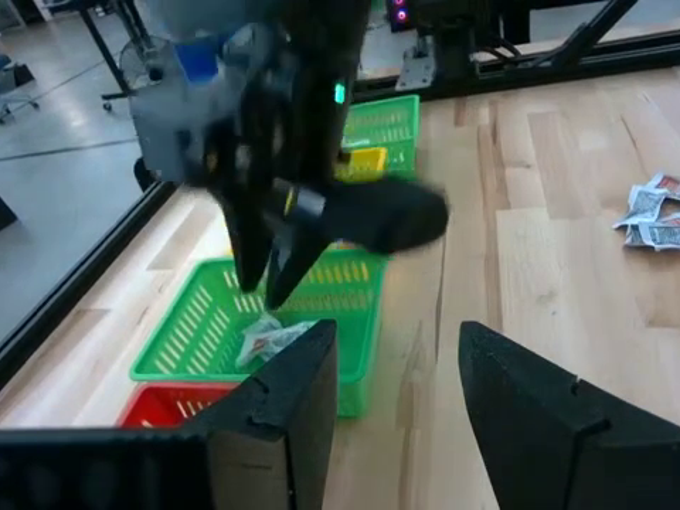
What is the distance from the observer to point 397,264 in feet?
1.303

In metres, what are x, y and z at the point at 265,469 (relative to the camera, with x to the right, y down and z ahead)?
(-0.008, 0.025, 0.052)

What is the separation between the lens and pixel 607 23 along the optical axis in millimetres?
577

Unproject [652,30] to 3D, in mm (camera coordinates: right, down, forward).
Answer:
(446, -320, 634)

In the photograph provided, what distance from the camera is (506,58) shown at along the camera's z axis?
64.5 centimetres

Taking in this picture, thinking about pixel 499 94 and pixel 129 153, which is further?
pixel 129 153

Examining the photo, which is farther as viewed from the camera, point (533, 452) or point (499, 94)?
point (499, 94)

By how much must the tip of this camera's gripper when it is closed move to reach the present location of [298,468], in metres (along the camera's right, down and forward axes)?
(-0.021, 0.012, -0.040)

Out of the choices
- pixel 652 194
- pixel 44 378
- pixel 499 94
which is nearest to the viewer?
pixel 652 194

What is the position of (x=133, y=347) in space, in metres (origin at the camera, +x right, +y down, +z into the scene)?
(-0.176, 0.080, 0.398)

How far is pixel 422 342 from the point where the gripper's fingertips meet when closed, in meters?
0.223

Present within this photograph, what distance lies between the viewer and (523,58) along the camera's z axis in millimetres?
646

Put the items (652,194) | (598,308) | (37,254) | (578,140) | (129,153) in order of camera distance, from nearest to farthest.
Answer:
(598,308) → (652,194) → (578,140) → (37,254) → (129,153)

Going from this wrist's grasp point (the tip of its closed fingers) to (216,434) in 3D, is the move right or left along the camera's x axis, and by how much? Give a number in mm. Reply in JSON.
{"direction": "left", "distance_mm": 25}

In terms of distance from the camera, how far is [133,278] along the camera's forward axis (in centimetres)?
48.2

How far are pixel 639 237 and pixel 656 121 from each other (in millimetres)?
223

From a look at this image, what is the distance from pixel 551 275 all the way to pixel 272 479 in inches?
13.04

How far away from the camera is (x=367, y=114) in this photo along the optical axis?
55.3cm

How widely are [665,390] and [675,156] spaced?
27.3 centimetres

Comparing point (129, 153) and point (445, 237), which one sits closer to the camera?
point (445, 237)

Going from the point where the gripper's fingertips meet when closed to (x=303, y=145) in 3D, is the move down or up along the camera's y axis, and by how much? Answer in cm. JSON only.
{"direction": "up", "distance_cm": 7.3}

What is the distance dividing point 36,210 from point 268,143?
3.511 metres

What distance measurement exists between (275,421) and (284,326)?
1.016 ft

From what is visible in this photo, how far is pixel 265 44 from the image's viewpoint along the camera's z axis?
0.638ft

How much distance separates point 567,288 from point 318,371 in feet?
0.984

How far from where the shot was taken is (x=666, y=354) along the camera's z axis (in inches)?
10.50

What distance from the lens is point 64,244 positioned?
8.665 ft
